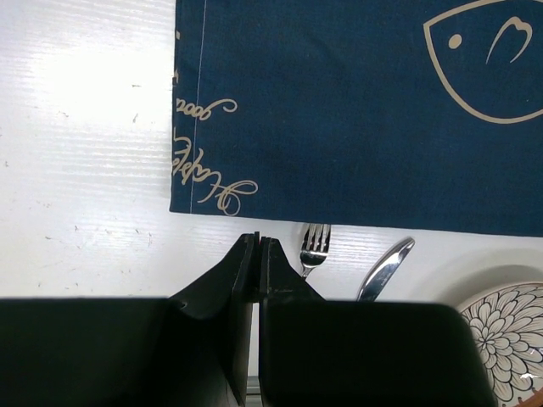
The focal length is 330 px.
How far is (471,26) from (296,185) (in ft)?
0.662

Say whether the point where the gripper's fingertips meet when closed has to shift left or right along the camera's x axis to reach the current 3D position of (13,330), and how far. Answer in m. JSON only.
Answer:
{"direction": "left", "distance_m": 0.020}

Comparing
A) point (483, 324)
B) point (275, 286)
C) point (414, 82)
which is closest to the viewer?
point (275, 286)

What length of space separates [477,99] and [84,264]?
0.392 m

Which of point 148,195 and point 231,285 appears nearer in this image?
point 231,285

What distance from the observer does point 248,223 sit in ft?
1.029

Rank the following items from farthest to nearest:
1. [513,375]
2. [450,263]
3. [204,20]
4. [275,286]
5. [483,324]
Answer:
[513,375] → [483,324] → [450,263] → [204,20] → [275,286]

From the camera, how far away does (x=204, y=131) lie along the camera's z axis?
10.94 inches

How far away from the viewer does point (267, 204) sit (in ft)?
1.006

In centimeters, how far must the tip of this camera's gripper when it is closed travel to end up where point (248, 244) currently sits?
1.5

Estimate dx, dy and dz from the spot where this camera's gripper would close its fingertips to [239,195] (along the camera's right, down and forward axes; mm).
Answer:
(-22, -27, 150)

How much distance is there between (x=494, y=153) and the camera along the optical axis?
1.062 ft

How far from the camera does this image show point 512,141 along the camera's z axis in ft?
1.057

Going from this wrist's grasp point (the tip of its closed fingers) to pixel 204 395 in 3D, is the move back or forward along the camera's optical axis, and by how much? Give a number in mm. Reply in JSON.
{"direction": "back", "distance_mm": 85}

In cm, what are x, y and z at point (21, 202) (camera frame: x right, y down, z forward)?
(-21.2, -0.4, 27.9)

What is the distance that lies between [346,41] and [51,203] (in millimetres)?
283

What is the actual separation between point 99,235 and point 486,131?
373 mm

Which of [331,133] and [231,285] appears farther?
[331,133]

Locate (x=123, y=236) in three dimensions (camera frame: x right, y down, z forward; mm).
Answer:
(-135, 28, 302)

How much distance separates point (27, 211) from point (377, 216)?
1.038 feet

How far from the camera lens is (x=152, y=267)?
0.315m

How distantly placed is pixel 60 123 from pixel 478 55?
0.359 metres

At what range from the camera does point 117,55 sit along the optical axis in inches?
9.96

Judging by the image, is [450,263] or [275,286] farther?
[450,263]

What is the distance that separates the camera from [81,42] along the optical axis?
24.7 cm

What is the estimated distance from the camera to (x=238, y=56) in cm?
26.4

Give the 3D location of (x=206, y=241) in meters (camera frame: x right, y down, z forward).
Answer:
(-0.061, 0.033, 0.314)
